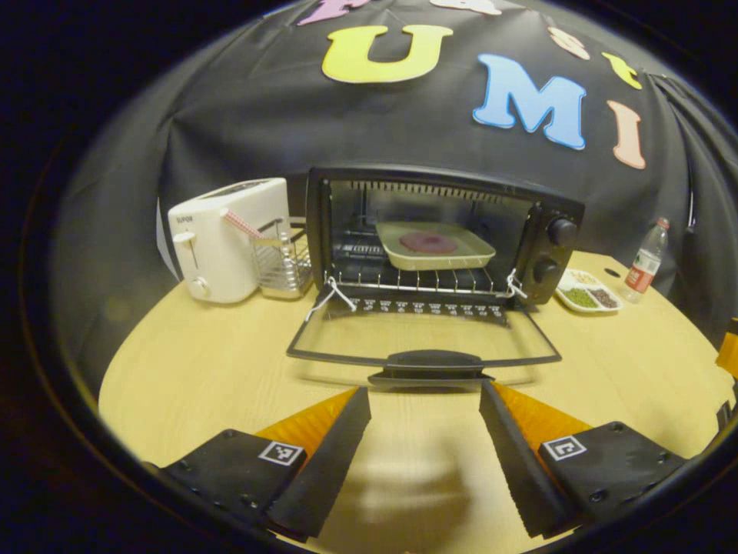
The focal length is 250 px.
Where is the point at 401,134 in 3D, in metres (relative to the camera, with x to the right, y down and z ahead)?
(0.060, -0.393, 0.500)

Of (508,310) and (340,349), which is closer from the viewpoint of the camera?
(340,349)

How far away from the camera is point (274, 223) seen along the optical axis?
39.8 cm

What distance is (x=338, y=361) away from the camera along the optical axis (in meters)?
0.218

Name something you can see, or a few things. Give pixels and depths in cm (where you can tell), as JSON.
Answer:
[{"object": "glossy white toaster", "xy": [228, 238], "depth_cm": 30.1}, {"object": "wire rack", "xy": [282, 265]}, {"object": "pale wood-grain table", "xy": [193, 369]}, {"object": "curved dark handle", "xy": [428, 360], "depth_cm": 21.1}, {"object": "shallow cream rectangular tray", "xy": [436, 248]}]

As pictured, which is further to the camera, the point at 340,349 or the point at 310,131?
the point at 310,131

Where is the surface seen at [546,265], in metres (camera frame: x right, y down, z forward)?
(0.240, -0.019, 0.272)

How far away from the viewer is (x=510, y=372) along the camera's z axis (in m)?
0.232

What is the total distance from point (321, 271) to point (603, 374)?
431 millimetres

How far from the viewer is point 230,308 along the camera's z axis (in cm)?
35.9

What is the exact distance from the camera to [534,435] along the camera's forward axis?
0.064 m

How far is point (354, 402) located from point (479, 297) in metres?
0.265

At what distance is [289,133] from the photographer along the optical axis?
509mm

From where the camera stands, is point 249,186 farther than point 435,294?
Yes

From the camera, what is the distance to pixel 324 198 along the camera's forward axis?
28.3 cm

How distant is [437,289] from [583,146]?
27.08 inches

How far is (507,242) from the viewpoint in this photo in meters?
0.317

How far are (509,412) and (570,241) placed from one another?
0.284 m
